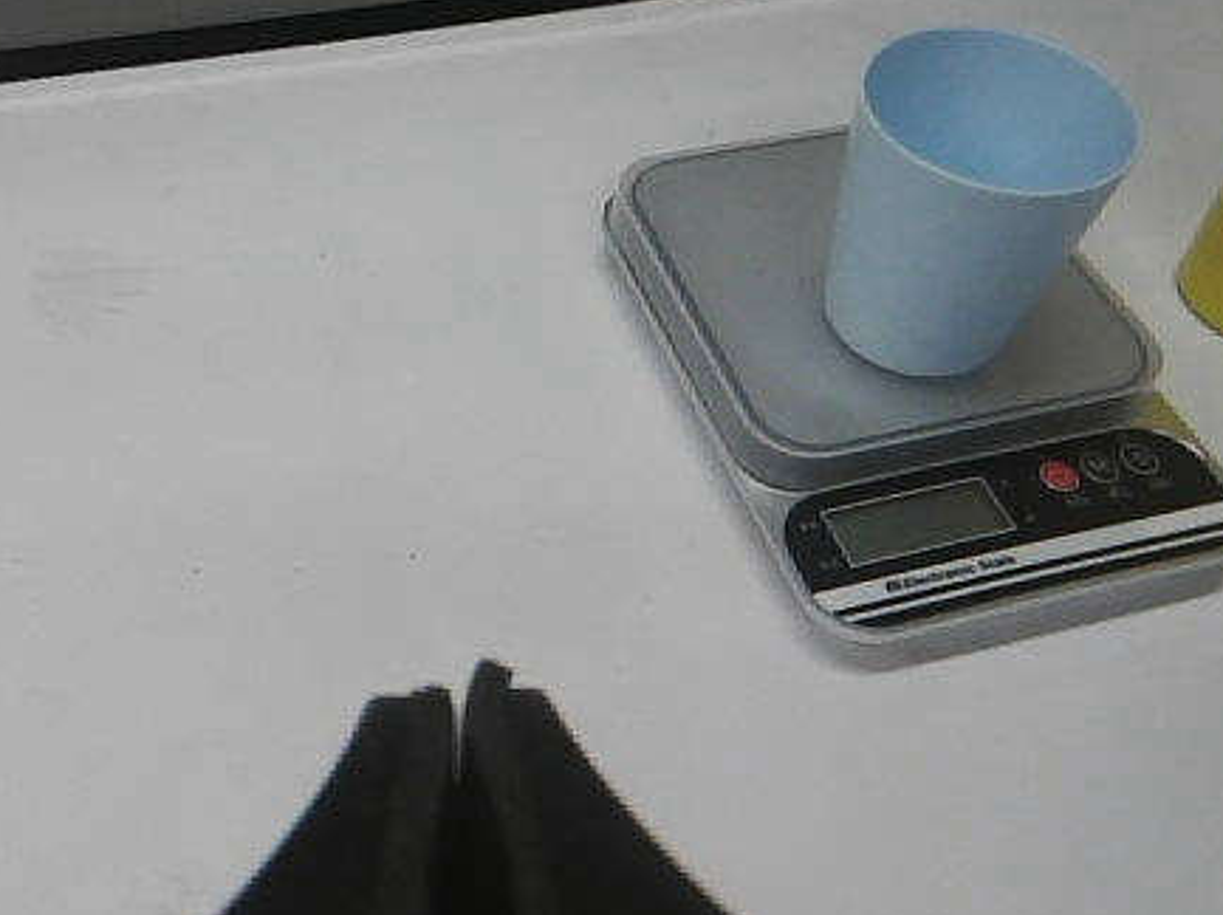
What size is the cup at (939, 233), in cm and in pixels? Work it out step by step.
True size ≈ 10.4 cm
Opposite edges: (875, 363), (1038, 37)
Apparent size = sqrt((1038 - 875)^2 + (363 - 37)^2) = 364 px
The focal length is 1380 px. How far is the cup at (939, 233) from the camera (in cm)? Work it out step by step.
Depth = focal length * true size / apparent size = 1380 * 10.4 / 364 = 39.4 cm
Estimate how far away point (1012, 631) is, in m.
0.415
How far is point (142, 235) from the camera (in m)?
0.520
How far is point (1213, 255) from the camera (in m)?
0.491
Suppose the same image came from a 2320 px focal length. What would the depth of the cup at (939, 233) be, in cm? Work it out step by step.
Depth = focal length * true size / apparent size = 2320 * 10.4 / 364 = 66.3 cm
